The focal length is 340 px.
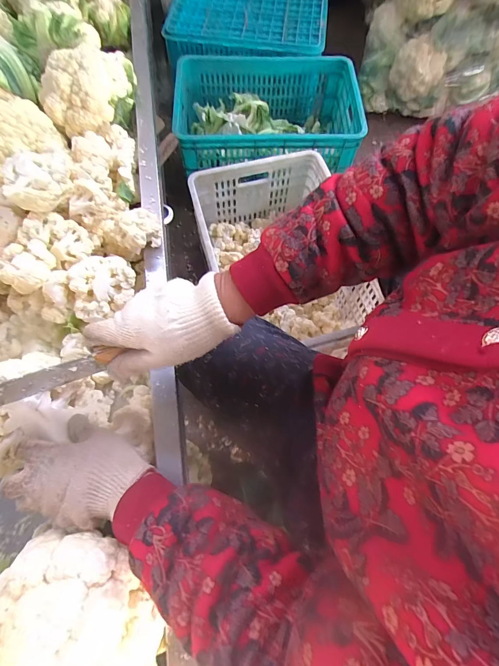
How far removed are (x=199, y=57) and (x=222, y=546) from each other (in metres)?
1.277

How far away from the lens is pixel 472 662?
0.370 feet

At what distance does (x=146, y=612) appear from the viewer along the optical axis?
13.09 inches

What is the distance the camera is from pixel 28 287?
0.455 m

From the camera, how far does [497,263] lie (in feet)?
0.632

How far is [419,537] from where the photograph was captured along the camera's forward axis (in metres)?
0.175

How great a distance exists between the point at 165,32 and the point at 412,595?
1.435 metres

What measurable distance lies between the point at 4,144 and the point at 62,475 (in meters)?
0.528

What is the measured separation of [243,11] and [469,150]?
130.3 centimetres

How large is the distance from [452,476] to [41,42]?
3.170 ft

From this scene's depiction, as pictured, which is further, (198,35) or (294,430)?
(198,35)

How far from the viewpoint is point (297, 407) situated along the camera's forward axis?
1.375 feet

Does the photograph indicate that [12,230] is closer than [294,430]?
No

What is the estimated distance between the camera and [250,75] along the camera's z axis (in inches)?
41.49

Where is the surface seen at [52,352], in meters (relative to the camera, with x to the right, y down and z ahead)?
(-0.298, 0.030, 0.516)

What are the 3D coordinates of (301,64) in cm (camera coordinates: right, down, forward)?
(16.1, -82.4, 104.9)

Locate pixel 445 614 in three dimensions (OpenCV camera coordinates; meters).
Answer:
(0.076, 0.108, 0.131)

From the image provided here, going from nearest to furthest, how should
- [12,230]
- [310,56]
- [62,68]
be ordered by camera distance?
[12,230] < [62,68] < [310,56]

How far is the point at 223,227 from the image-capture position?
994 millimetres

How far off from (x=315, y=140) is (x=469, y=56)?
80.8 cm

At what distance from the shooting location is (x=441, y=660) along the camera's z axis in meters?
0.117

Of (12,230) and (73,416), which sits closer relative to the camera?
(73,416)

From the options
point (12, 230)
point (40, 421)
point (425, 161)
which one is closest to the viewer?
point (425, 161)
